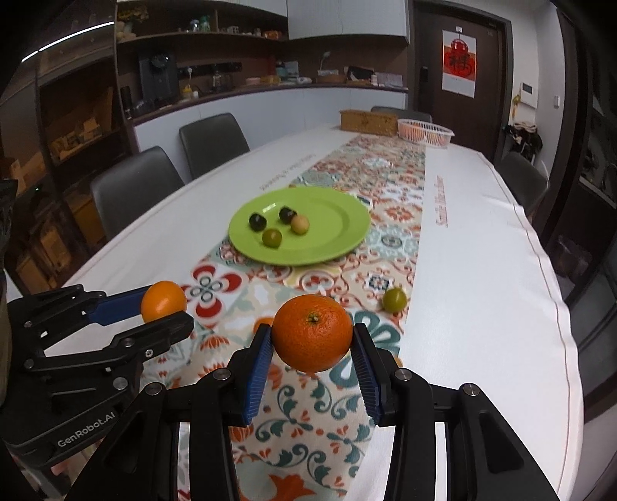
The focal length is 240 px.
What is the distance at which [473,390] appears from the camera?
0.061 metres

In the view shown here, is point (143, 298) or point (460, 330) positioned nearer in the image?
point (143, 298)

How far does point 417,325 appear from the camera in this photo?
234 mm

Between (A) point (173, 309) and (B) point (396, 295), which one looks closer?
(A) point (173, 309)

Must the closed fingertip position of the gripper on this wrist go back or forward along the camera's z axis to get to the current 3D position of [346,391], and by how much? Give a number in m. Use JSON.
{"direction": "forward", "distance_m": 0.059}

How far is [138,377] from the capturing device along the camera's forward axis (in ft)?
0.243

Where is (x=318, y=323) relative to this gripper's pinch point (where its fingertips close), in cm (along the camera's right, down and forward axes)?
(0.2, -1.1, -2.5)

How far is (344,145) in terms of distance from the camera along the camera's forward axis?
0.760 meters

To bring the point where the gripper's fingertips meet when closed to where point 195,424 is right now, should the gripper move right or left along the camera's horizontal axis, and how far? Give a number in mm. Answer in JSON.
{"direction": "left", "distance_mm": 34}

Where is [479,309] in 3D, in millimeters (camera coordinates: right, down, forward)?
(208, 55, 240)

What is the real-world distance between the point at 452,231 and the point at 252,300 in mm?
341

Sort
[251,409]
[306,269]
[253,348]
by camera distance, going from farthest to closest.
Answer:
[306,269]
[253,348]
[251,409]

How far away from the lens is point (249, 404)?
6.7 cm

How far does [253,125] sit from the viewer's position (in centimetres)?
133.7

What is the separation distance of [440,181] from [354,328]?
22.56 inches

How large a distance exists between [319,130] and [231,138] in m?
0.483

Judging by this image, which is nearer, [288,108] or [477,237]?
[477,237]

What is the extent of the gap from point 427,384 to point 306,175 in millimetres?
539

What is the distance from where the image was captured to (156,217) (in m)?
0.450

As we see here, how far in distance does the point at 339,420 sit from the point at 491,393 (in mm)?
158

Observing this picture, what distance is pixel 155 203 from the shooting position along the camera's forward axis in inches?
30.12

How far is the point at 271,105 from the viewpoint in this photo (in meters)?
1.412

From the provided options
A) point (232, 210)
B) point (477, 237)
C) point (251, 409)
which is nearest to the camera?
point (251, 409)

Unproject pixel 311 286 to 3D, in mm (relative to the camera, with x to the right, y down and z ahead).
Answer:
(-1, 26, 282)

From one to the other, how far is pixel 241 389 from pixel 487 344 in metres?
0.263

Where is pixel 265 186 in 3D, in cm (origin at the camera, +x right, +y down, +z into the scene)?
(-10.6, -17.6, 50.6)

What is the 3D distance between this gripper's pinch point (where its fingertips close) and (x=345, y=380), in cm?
10.0
